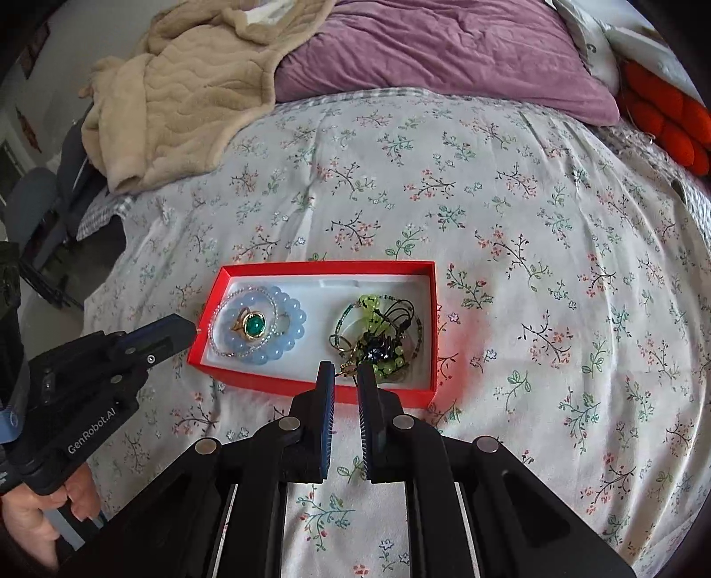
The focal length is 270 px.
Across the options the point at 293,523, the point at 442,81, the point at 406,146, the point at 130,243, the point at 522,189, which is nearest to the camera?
the point at 293,523

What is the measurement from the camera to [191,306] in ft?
0.914

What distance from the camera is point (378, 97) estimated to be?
38.1cm

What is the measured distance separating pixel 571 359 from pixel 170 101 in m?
0.936

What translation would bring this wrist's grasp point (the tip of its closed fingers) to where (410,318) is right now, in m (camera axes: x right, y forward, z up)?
(0.042, 0.054, 0.024)

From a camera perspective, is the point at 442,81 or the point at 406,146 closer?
the point at 406,146

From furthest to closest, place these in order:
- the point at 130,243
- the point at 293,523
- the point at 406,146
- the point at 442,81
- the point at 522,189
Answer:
the point at 130,243
the point at 442,81
the point at 406,146
the point at 522,189
the point at 293,523

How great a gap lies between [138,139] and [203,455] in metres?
0.806

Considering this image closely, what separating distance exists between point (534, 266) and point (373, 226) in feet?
0.567

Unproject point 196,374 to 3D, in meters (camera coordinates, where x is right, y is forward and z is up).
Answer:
(-0.152, 0.237, -0.074)

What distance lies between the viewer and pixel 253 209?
344 millimetres

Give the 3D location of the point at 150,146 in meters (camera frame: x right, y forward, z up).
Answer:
(-0.526, 0.499, 0.410)

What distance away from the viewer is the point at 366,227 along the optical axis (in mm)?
284

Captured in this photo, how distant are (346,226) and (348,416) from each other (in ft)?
0.635

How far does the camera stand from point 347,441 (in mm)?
185

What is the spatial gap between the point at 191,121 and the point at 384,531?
78.6 cm

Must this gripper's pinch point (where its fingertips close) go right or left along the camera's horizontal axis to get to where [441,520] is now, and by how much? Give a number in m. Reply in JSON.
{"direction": "right", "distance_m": 0.018}

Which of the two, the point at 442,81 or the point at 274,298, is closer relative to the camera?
the point at 274,298

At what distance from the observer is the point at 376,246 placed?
0.271m

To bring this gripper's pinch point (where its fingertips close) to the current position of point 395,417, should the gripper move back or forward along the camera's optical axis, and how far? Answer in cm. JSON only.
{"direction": "back", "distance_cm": 4.9}

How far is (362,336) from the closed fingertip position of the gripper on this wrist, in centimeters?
6.1

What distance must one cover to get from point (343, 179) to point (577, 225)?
29.2 cm

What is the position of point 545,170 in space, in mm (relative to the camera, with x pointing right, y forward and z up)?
(254, 253, 168)

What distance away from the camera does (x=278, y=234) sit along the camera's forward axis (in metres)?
0.305

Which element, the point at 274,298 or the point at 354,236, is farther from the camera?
the point at 354,236

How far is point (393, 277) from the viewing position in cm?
20.3

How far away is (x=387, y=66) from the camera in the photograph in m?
0.402
